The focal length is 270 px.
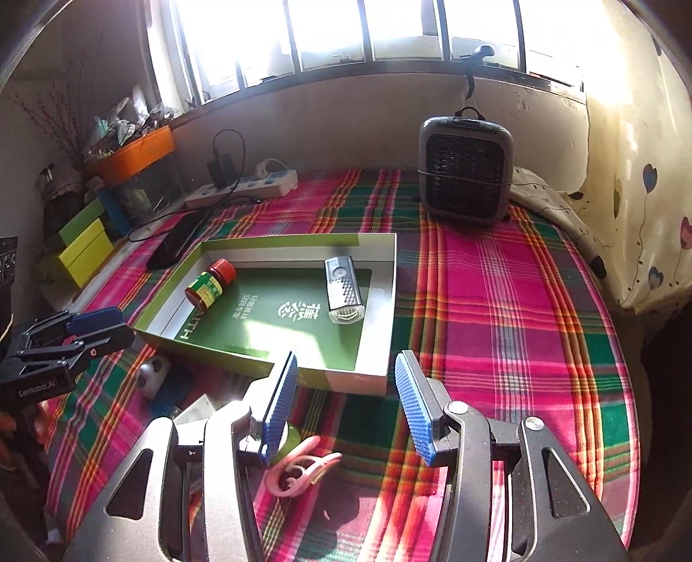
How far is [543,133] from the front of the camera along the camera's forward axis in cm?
31.0

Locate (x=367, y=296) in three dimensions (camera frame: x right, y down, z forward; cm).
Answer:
(2.1, 0.6, 23.8)

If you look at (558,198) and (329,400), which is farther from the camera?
(558,198)

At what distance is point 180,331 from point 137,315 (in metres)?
0.11

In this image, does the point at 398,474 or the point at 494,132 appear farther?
the point at 494,132

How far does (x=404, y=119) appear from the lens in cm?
39.4

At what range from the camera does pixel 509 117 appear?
12.58 inches

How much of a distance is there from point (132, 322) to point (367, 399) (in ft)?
1.01

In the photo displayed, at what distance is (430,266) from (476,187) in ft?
0.38

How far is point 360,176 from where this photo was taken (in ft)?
1.51

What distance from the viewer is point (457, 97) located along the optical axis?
33.2cm

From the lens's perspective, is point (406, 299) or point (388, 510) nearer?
point (388, 510)

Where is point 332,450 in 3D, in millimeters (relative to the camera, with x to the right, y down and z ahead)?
(-7, 103, 149)

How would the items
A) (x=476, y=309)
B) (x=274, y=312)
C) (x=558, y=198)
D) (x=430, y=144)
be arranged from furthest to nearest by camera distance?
(x=558, y=198) > (x=430, y=144) > (x=274, y=312) > (x=476, y=309)

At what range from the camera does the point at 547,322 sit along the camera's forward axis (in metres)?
0.19

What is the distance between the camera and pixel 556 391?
5.60 inches

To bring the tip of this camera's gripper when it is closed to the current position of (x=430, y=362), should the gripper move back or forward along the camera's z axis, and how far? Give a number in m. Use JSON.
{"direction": "forward", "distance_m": 0.055}

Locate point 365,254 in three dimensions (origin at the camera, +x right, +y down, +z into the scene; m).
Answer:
(0.021, -0.035, 0.266)

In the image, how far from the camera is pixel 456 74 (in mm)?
305

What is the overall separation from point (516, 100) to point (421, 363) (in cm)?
45.6

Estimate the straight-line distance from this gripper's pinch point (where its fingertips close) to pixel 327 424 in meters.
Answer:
0.07

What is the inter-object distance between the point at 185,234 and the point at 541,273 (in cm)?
51.1

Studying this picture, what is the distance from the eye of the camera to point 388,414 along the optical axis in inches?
6.39

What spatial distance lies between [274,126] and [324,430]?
0.54 meters

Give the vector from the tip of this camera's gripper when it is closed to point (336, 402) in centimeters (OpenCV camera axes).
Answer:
(-0.6, 4.1, 4.5)

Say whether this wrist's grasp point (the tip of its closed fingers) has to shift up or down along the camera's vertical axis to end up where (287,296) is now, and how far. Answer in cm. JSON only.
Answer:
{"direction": "up", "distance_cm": 3.0}

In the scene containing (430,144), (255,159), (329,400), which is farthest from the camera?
(255,159)
